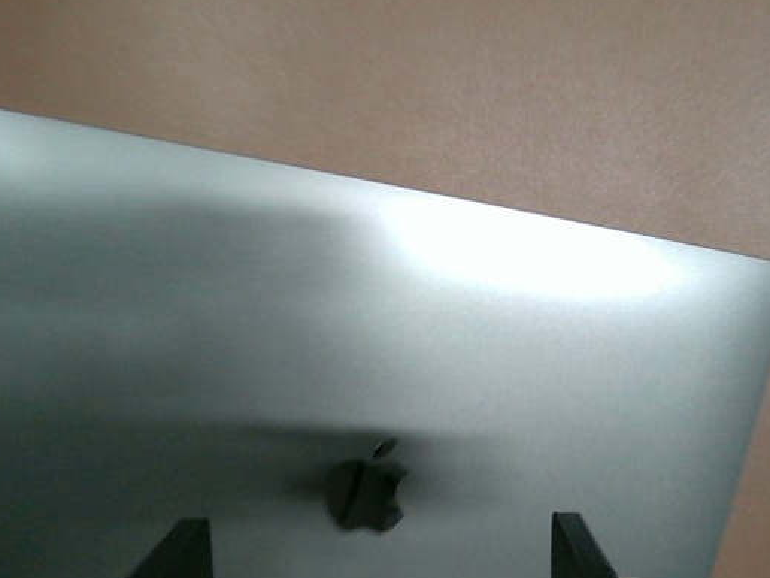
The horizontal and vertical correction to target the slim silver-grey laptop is 69 mm left and 52 mm up.
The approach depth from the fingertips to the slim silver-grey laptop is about 31 mm.
